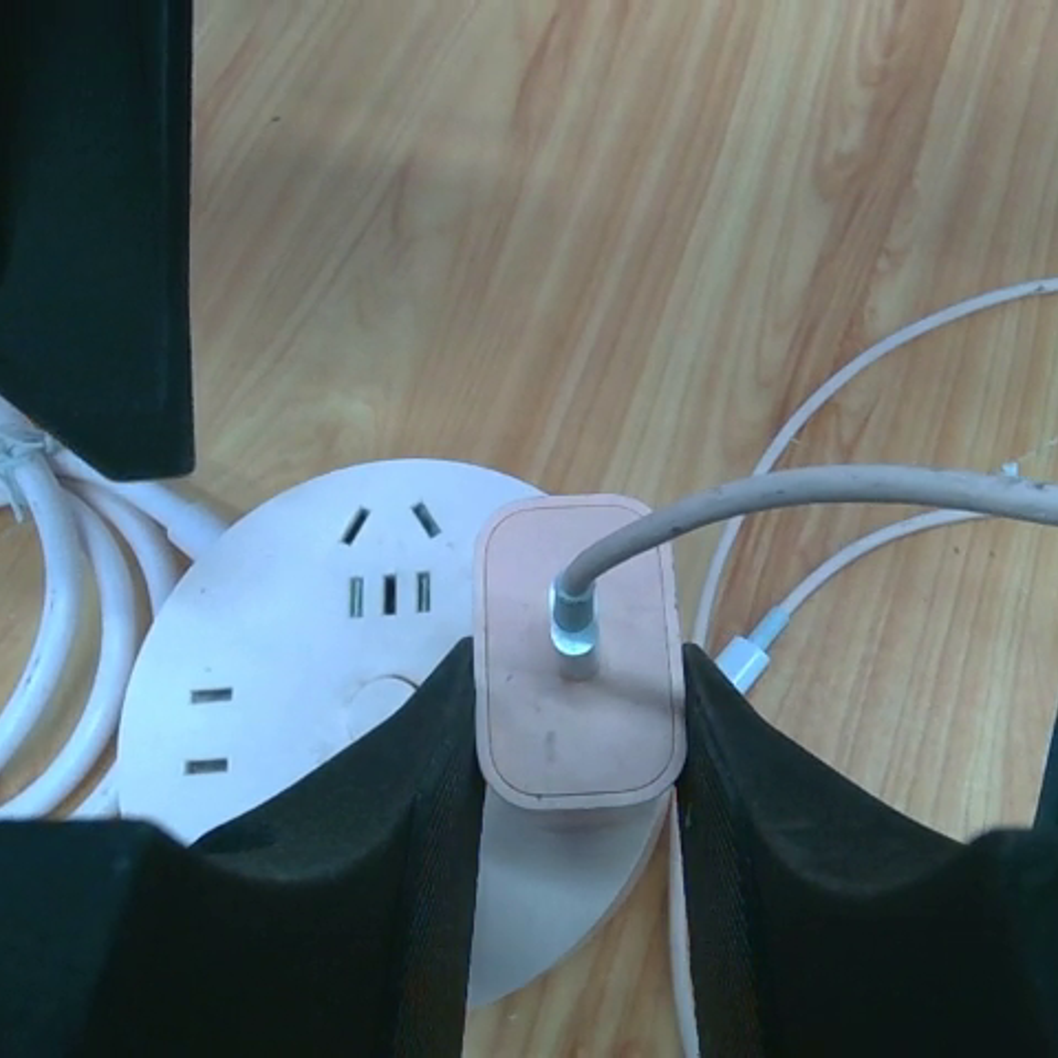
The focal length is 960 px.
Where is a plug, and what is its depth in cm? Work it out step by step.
Location: (580, 737)
Endpoints: (474, 655), (679, 650)
Apparent size = sqrt((679 - 474)**2 + (655 - 650)**2) = 205 px
Physical size ~ 2.7 cm
Depth = focal length * physical size / apparent size = 960 * 2.7 / 205 = 12.6 cm
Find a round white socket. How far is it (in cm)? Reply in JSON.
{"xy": [314, 616], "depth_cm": 17.0}
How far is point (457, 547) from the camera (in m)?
0.172
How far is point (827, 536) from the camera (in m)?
0.202
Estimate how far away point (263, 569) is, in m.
0.173
